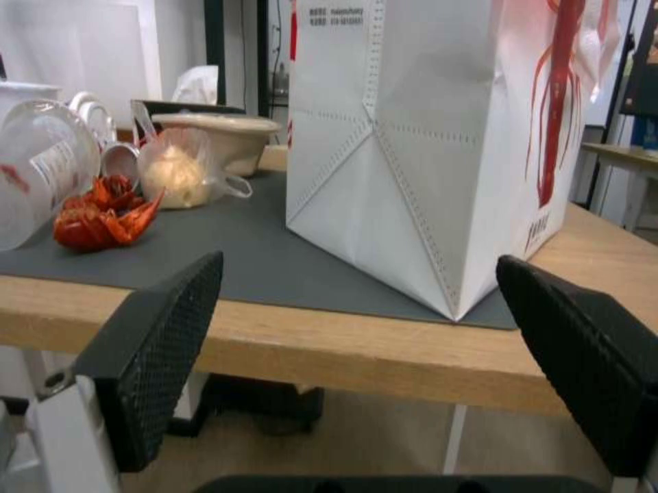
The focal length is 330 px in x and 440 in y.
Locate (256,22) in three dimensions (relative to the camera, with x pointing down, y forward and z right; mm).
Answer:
(-668, 1304, -292)

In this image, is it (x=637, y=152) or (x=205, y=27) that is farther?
(x=637, y=152)

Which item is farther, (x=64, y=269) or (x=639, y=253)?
(x=639, y=253)

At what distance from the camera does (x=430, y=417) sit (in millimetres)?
1221

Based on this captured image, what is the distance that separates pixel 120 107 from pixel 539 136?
874 mm

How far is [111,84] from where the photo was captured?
776 millimetres

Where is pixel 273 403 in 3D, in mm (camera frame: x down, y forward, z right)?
(393, 1119, -189)

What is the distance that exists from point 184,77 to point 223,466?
83.5cm

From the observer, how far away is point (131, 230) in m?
0.289

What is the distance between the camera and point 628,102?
106.1 cm

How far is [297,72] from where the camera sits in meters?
0.301

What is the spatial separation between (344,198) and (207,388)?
1.050m

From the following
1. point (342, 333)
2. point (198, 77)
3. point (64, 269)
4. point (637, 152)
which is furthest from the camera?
point (637, 152)

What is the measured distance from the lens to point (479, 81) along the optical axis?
18.6 cm

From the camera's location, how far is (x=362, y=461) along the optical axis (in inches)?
41.54

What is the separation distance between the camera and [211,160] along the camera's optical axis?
41.1 cm

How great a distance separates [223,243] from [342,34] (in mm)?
167
